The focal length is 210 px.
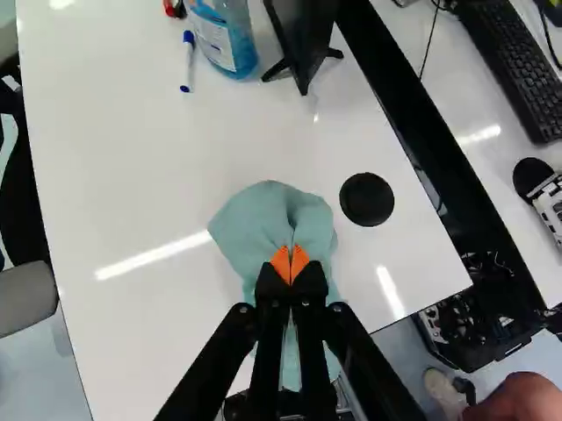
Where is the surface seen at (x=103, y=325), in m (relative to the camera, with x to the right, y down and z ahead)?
(-0.277, 0.159, 0.306)

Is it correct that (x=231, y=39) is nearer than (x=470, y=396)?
Yes

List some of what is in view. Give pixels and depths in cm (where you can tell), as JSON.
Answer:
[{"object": "marker", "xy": [186, 61], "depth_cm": 36.4}, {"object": "round black cap", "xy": [368, 198], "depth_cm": 33.7}, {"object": "white table", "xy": [124, 175], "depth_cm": 34.2}, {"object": "blue bottle", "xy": [224, 39], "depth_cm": 29.9}, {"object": "green towel", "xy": [250, 224]}, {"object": "small black stand", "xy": [303, 36], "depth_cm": 24.4}]

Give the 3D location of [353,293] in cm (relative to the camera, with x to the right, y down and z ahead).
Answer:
(9.7, 11.3, 31.9)

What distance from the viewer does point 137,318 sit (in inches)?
12.14

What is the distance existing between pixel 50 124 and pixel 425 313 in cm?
135.0

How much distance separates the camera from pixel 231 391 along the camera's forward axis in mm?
292

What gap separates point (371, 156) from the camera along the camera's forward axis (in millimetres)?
354

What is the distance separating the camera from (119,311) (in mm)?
310

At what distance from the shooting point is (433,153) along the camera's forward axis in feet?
1.305

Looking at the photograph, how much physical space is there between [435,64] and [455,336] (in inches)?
41.05

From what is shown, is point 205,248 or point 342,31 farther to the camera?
point 342,31

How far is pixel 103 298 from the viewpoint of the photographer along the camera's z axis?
1.025 ft

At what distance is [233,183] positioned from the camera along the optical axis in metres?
0.343

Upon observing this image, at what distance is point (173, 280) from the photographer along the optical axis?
31.8 centimetres

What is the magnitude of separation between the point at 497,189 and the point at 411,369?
1066 mm

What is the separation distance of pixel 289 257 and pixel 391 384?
10.0 cm

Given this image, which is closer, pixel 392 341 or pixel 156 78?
pixel 156 78
